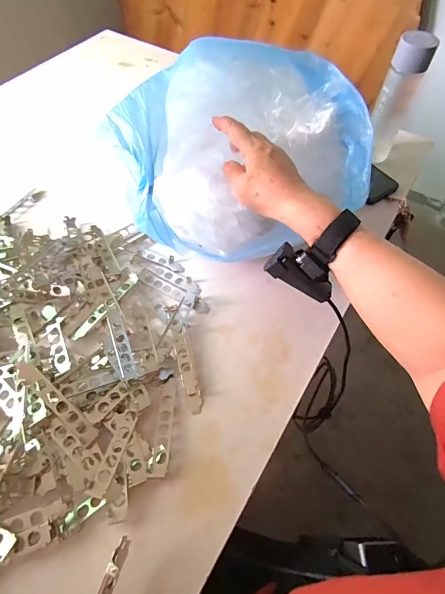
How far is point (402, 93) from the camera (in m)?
0.566
